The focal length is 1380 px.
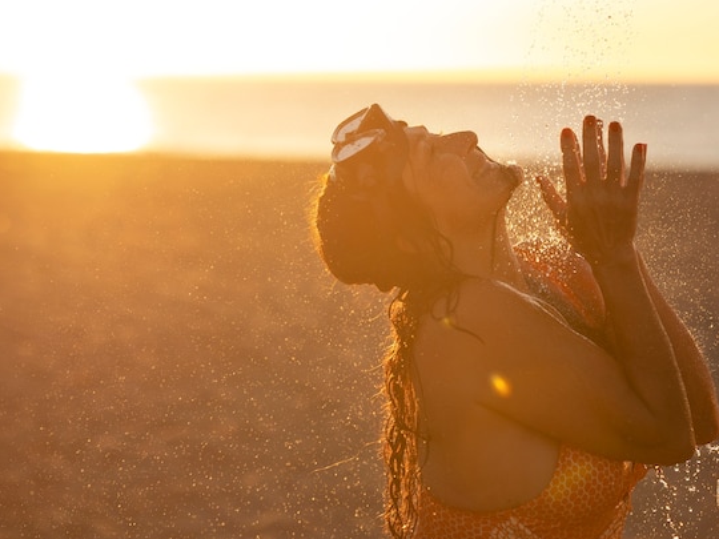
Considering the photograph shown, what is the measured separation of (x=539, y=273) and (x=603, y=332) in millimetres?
388

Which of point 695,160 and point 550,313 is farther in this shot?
point 695,160

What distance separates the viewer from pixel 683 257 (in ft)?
56.8

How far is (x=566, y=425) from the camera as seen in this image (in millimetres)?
3257

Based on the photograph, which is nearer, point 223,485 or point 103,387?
point 223,485

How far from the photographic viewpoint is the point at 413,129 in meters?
3.70

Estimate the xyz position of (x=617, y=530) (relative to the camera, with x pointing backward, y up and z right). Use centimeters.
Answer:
(-356, -68, 67)

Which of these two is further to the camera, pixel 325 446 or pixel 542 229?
pixel 542 229

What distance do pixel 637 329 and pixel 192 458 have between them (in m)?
5.92

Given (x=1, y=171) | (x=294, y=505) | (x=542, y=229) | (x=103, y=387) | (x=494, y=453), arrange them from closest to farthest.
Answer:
(x=494, y=453), (x=294, y=505), (x=103, y=387), (x=542, y=229), (x=1, y=171)

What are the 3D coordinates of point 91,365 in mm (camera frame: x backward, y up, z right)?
(-11464, -798, -2232)

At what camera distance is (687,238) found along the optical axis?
1991cm

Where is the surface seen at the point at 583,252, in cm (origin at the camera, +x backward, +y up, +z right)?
(-330, 4, 54)

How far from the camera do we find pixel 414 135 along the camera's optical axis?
12.1 ft

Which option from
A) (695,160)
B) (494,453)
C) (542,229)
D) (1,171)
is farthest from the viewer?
(695,160)

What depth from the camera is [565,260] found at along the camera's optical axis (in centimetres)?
401

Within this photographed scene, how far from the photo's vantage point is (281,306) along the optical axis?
14085 mm

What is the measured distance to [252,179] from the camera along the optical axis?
109ft

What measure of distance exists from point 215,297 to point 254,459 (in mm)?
6390

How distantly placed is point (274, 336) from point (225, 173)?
2338 centimetres

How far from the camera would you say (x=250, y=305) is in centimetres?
1436

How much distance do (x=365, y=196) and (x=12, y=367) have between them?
27.2 feet

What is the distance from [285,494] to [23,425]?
2493 millimetres
